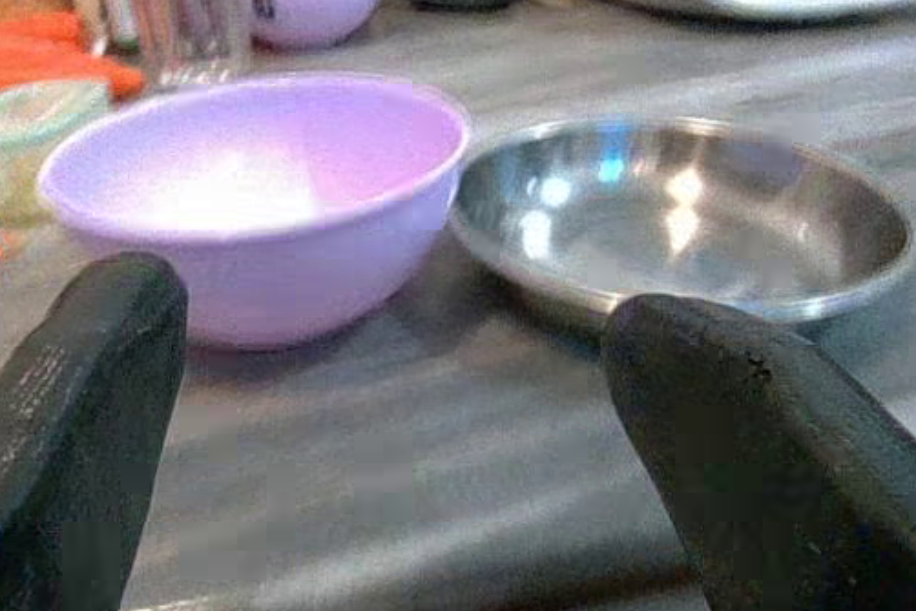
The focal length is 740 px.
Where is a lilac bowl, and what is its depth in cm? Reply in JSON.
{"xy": [291, 194], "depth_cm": 30.8}
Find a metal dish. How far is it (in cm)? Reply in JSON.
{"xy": [595, 214], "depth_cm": 30.2}
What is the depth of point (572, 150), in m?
0.317
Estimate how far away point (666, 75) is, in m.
0.486
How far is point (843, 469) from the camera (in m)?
0.062
